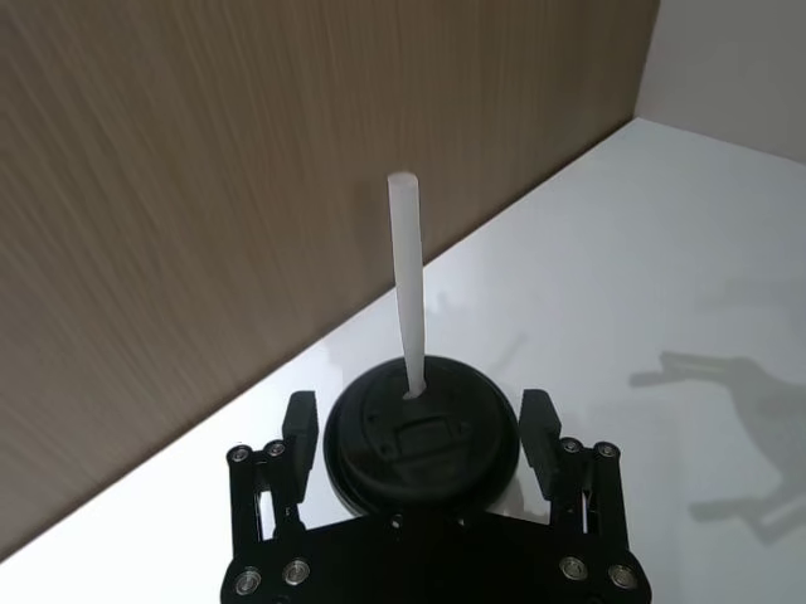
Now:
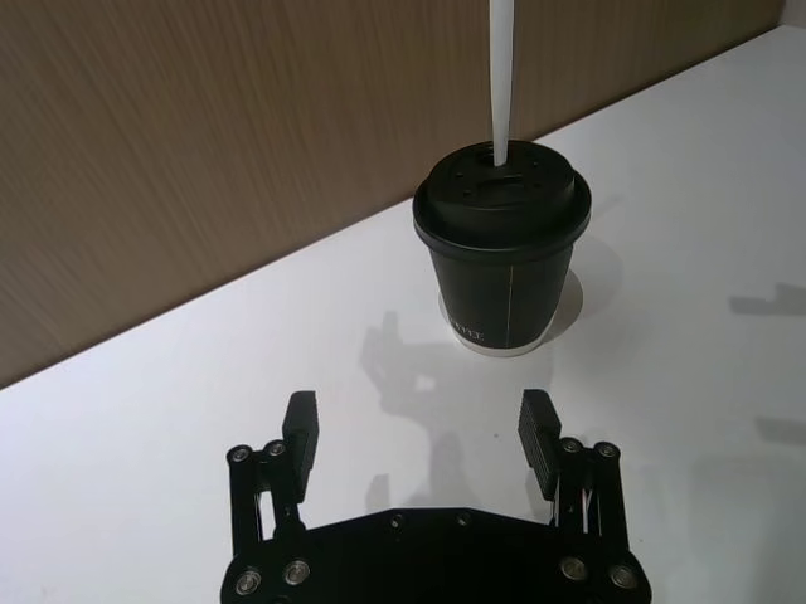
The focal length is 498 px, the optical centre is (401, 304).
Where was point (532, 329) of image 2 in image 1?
hidden
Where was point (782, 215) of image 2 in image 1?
[676, 341]
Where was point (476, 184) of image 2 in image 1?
[398, 446]
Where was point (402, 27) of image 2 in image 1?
[278, 195]
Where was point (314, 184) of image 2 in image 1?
[195, 372]
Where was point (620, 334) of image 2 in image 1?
hidden
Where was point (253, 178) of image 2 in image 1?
[117, 392]
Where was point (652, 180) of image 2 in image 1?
[553, 305]
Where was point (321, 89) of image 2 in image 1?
[190, 281]
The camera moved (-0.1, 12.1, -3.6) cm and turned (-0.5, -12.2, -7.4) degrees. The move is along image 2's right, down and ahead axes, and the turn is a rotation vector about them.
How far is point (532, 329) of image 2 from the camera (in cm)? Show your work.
Same point in image 1: hidden, so can't triangulate
Estimated depth ≈ 29.4 cm
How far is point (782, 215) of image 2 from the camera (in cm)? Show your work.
Same point in image 1: (676, 341)
Lens distortion: small
Corrected for the turn = (676, 341) rotated by (0.5, 12.2, 7.4) degrees = (826, 390)
Parallax in y = 390 - 215 = 175 px
Pixels from centre = 390 - 304 = 86 px
Depth = (focal length * move down - pixels from centre * move ahead) / parallax = (498 * 12.1 - 86 * (-3.6)) / 175 = (6025.8 - (-309.6)) / 175 = 6335.4 / 175 = 36.2 cm
